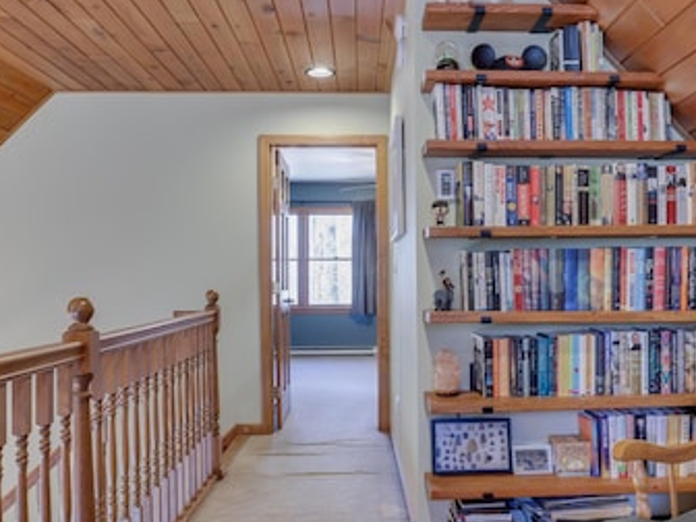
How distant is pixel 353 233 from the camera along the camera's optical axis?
8.02 meters

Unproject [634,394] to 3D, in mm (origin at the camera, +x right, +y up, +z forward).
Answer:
(1108, -516, 2159)

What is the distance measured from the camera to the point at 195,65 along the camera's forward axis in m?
3.67

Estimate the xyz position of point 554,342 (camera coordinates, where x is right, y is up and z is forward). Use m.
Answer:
(0.79, -0.32, 2.18)

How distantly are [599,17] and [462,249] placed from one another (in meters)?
1.03

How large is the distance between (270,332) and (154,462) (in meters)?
1.75

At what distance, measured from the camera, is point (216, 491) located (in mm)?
3025

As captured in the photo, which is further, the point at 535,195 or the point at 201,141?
the point at 201,141

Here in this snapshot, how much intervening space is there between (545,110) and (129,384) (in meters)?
1.85

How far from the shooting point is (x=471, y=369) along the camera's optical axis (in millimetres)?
2279

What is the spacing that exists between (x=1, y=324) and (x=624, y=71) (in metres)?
4.02

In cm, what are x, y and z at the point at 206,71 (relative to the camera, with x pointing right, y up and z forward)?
(-85, 116, 378)

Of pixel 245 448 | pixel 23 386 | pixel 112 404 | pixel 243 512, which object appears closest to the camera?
pixel 23 386

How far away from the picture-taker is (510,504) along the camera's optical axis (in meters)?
2.25

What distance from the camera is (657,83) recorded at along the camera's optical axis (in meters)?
2.21

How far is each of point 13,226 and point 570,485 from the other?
3.81 metres

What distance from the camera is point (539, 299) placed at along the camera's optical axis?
86.7 inches

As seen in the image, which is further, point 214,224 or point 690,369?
point 214,224

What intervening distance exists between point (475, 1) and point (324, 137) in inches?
79.7

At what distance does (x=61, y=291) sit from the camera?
13.6ft

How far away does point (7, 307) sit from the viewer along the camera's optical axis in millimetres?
4134

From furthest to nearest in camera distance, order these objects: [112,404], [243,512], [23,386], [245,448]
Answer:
[245,448]
[243,512]
[112,404]
[23,386]

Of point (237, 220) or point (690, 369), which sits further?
point (237, 220)
